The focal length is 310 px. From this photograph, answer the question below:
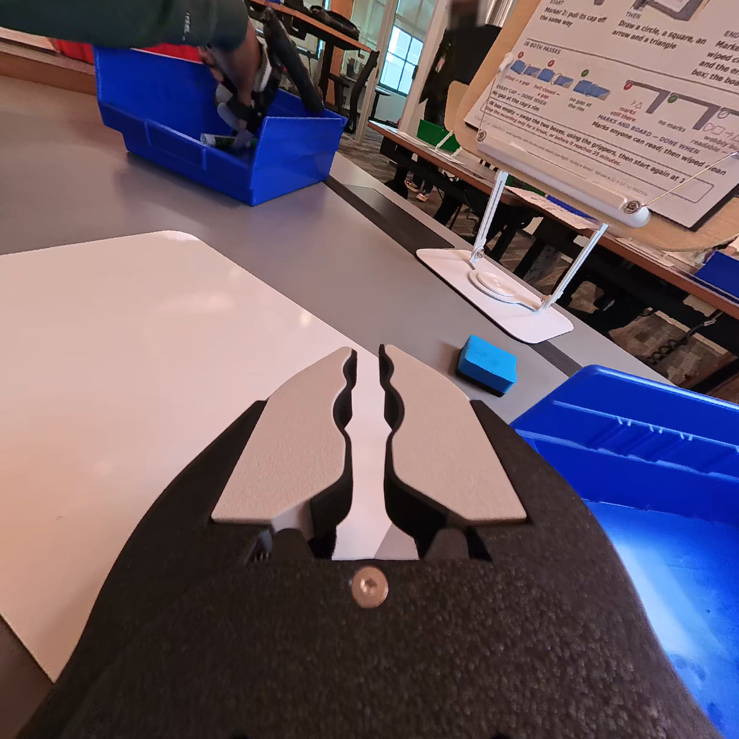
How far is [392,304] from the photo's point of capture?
0.35 metres

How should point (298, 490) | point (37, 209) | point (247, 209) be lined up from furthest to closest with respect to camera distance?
point (247, 209)
point (37, 209)
point (298, 490)

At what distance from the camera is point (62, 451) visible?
0.15 m

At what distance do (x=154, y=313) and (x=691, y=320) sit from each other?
170.8 cm

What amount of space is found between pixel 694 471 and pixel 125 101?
688mm

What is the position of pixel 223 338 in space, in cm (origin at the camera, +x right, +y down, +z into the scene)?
(-10.8, -2.3, 23.0)

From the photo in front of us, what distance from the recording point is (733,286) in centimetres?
119.1

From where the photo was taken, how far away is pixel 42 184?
0.30 metres

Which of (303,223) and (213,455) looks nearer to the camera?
(213,455)

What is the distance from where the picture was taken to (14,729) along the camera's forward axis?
93mm

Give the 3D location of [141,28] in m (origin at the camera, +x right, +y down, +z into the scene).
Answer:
(-0.231, -0.344, 0.313)

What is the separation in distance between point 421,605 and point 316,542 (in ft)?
0.40

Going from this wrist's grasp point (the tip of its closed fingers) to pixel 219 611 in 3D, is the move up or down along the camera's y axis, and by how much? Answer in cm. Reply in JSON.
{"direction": "down", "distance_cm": 4.5}

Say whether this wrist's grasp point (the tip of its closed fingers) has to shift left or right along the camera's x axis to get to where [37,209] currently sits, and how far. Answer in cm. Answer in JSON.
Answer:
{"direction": "left", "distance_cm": 28.9}

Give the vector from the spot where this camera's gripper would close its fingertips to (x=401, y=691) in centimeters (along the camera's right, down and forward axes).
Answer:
(0.4, 4.9, -10.5)

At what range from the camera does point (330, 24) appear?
8.252 feet

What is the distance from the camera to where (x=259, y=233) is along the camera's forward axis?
36.9 centimetres

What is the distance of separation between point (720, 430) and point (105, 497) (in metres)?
0.33

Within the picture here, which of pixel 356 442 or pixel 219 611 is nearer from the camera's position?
pixel 219 611

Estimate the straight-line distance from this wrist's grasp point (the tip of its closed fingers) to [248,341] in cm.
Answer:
13.0

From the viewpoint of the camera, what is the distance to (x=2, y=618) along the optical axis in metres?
0.11

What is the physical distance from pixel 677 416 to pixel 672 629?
0.12m

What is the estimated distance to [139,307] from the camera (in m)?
0.23

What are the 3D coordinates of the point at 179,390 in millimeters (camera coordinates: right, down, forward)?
(-115, 13, 189)

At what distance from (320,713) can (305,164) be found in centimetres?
58.7

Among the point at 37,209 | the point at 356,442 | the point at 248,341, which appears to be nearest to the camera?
the point at 356,442

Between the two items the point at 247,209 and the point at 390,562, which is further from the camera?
the point at 247,209
